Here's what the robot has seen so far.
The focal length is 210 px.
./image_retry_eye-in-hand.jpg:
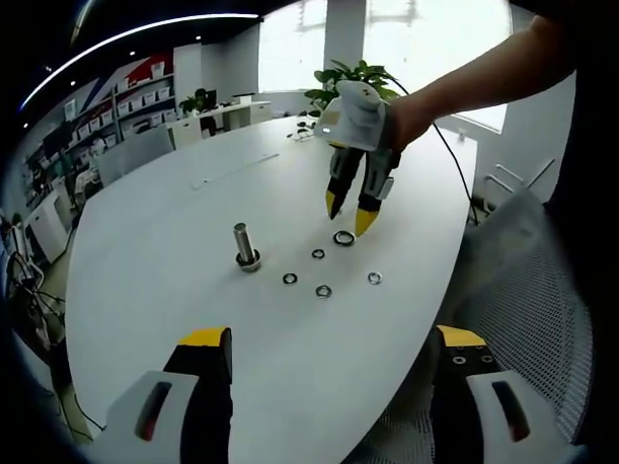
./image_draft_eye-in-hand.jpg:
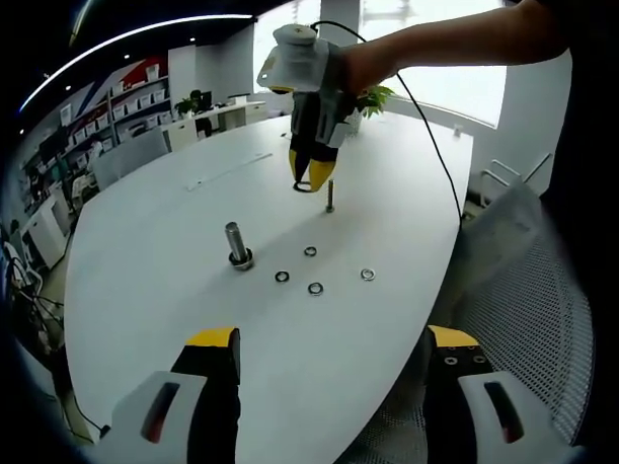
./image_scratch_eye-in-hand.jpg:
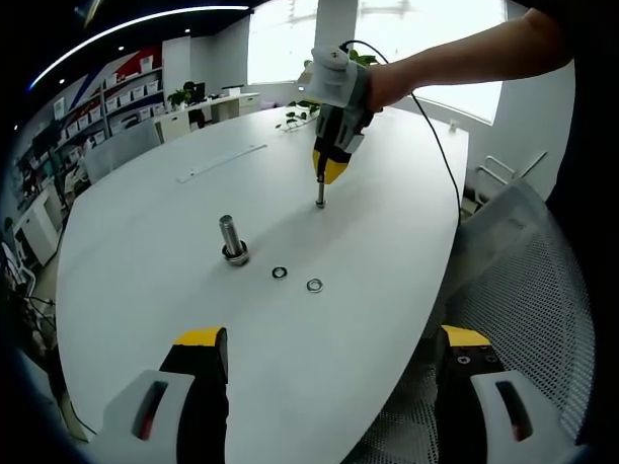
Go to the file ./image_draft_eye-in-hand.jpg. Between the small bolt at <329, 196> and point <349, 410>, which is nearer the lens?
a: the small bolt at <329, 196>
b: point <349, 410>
b

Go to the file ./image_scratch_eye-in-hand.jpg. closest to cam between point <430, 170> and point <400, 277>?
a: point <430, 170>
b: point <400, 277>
b

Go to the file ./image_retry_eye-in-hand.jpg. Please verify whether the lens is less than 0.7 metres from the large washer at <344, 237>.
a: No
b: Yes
b

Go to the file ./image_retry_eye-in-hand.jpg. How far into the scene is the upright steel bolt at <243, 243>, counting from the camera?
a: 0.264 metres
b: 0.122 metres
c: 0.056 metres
a

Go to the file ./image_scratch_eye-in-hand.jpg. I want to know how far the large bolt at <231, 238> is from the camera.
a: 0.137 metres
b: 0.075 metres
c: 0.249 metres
c

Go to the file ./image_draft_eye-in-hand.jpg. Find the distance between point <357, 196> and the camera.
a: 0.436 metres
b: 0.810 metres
a

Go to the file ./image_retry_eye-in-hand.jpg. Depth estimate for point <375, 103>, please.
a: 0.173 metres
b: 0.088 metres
a

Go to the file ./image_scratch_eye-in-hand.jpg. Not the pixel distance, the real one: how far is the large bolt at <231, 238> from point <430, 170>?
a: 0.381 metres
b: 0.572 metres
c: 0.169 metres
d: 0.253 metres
b

